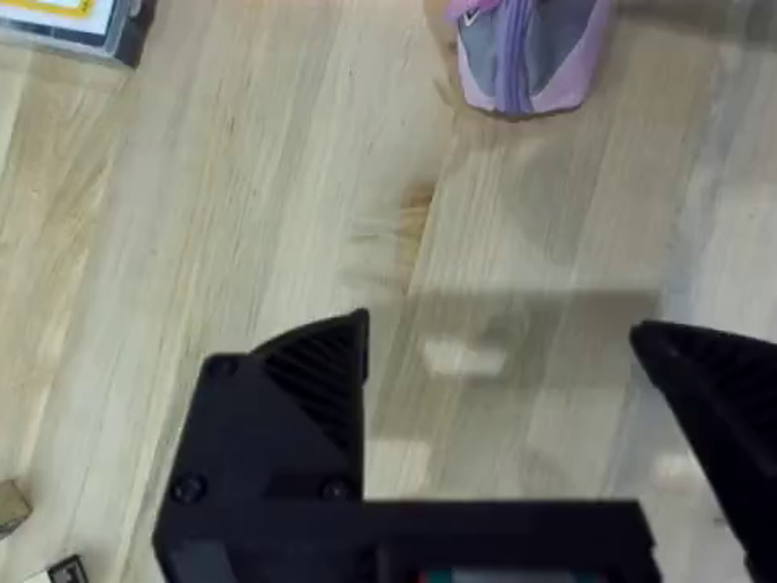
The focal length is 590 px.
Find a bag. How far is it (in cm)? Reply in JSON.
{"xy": [530, 41], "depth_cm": 29.6}
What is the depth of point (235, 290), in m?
0.39
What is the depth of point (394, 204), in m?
0.37
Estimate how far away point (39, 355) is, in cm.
43.2
